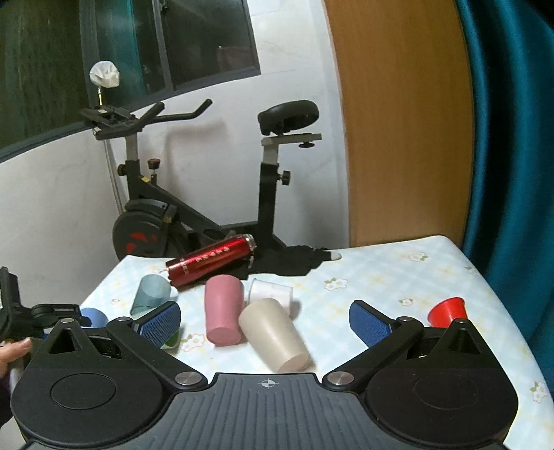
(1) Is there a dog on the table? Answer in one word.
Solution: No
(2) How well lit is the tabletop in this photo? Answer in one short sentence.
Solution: The tabletop is brightly and fairly evenly lit.
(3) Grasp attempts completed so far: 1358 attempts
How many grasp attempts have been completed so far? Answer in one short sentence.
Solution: So far, 1358 grasp attempts have been completed.
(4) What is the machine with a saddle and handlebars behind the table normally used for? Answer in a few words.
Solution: Indoor cycling exercise
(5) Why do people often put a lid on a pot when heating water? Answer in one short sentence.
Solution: A lid keeps the heat in so the water boils faster.
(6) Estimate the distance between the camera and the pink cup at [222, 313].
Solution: About 372 mm.
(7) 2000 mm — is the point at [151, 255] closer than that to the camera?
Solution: Yes.
